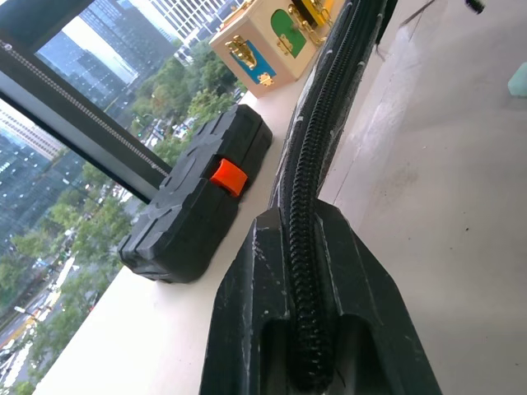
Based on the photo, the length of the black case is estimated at 8 in.
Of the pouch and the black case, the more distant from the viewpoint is the black case.
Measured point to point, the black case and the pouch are 9 in apart.
